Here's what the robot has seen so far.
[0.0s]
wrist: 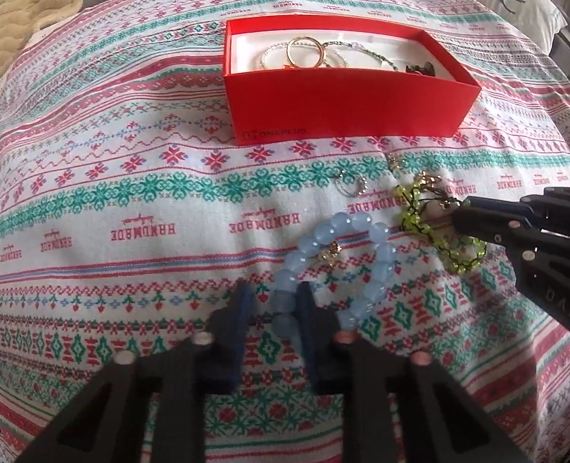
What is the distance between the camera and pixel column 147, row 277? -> ~120 mm.
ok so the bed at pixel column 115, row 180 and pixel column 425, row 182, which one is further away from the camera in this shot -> Pixel column 425, row 182.
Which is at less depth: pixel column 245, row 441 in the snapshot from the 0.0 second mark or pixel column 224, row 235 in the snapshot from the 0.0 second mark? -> Pixel column 245, row 441 in the snapshot from the 0.0 second mark.
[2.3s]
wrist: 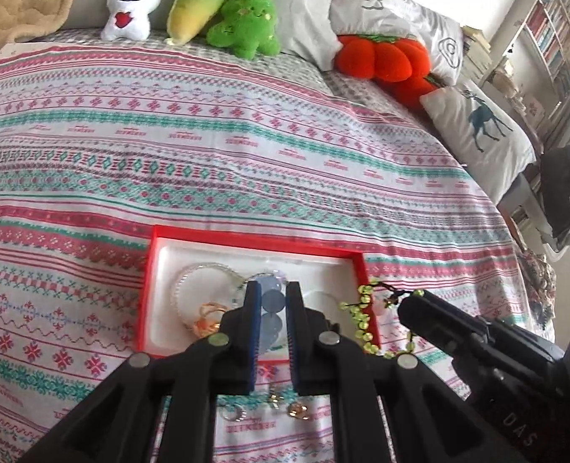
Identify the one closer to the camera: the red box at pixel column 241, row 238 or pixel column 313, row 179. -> The red box at pixel column 241, row 238.
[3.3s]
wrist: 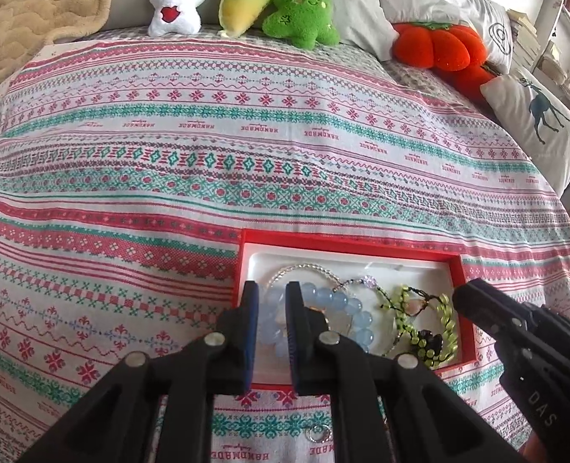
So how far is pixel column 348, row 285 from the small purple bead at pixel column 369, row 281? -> ~17 mm.
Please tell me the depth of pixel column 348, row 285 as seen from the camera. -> ~170 mm.
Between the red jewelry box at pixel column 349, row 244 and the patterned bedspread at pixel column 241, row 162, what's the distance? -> ~123 mm.
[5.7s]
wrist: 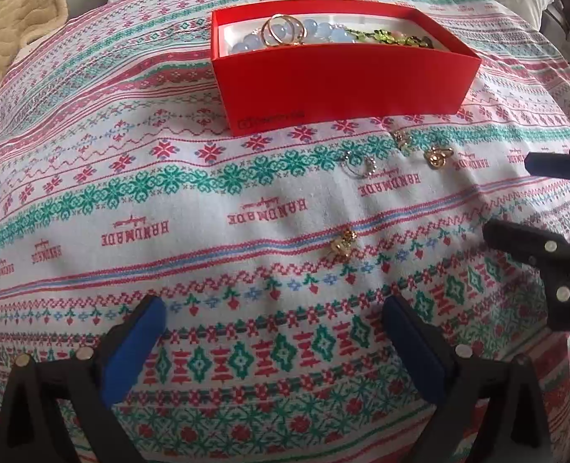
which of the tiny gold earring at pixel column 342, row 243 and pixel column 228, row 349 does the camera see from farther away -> The tiny gold earring at pixel column 342, row 243.
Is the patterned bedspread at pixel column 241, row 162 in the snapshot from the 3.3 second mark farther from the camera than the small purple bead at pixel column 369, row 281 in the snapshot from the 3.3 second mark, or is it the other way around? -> The patterned bedspread.
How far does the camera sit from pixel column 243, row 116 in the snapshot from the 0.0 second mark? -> ~141 mm.
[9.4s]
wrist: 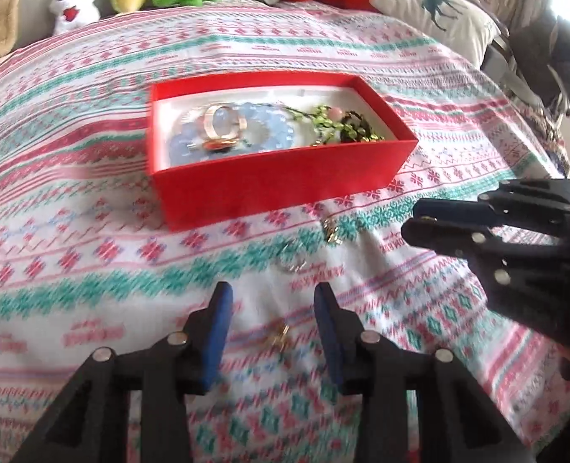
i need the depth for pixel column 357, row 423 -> ~109 mm.
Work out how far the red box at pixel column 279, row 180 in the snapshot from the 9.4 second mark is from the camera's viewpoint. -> ~150 mm.
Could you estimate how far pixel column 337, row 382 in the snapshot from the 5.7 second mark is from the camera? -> ~89 mm.
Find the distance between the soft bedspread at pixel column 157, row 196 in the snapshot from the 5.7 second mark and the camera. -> ~119 mm.
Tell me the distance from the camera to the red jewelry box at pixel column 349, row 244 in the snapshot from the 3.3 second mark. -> ~168 mm.
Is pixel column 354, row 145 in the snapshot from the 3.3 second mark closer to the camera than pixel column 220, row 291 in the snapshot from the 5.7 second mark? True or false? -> False.
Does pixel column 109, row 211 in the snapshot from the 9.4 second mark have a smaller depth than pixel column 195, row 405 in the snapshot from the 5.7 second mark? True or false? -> False.
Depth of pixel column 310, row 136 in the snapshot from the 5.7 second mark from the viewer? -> ~149 mm.
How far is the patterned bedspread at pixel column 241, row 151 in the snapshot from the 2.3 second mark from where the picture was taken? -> ~300 mm.
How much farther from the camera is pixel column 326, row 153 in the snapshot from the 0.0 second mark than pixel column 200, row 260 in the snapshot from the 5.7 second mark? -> 50 mm.
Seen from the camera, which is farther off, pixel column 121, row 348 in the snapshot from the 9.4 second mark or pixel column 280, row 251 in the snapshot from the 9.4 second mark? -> Pixel column 280, row 251 in the snapshot from the 9.4 second mark.
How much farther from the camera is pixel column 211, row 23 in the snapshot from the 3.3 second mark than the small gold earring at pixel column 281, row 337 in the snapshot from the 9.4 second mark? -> 249 mm.
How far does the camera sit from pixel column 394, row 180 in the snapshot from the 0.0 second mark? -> ~154 mm.
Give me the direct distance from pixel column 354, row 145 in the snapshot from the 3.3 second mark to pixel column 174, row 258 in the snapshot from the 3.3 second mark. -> ~234 mm.
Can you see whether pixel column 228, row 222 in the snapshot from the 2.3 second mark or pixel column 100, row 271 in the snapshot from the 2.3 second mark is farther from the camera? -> Pixel column 228, row 222 in the snapshot from the 2.3 second mark.
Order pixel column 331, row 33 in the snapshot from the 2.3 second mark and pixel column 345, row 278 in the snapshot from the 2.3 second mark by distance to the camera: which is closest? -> Pixel column 345, row 278 in the snapshot from the 2.3 second mark.
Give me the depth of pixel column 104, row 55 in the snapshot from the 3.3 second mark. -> ~247 mm.
